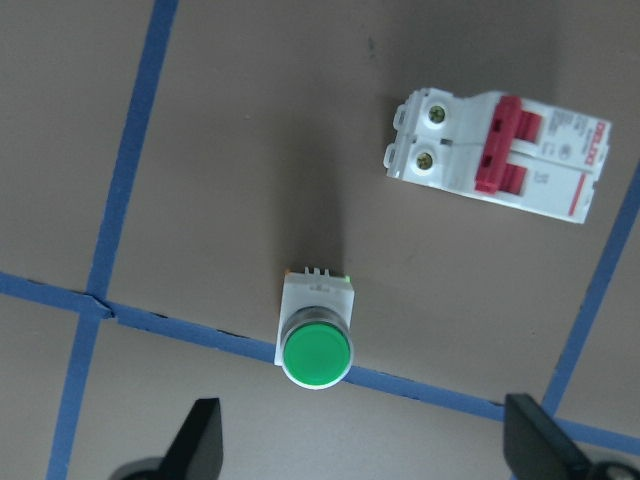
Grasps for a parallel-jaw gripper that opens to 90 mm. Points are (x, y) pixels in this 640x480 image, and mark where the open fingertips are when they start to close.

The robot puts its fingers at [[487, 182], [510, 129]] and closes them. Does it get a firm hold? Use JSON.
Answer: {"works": false, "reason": "too_narrow"}

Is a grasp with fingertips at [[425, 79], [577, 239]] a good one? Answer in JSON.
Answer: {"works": true}

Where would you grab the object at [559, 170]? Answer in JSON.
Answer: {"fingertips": [[468, 227], [512, 77]]}

